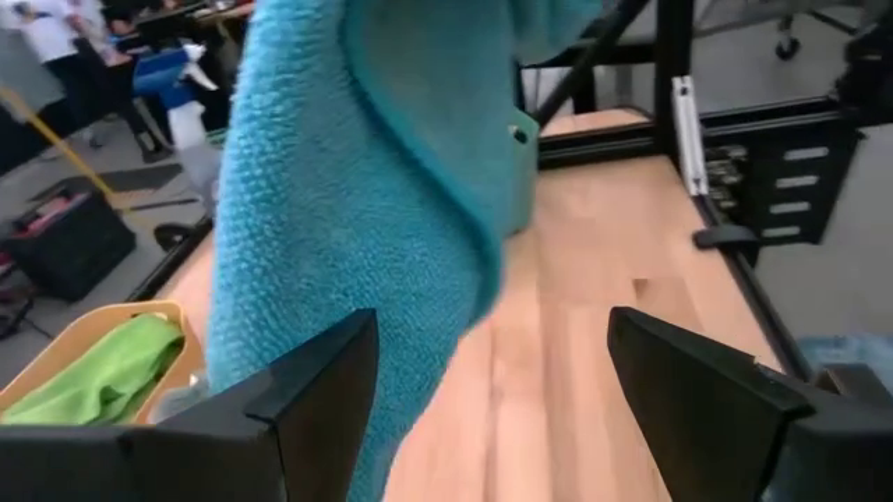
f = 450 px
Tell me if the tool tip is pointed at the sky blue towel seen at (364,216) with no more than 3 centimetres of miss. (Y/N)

N

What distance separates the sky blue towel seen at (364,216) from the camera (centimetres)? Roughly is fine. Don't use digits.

Eleven centimetres

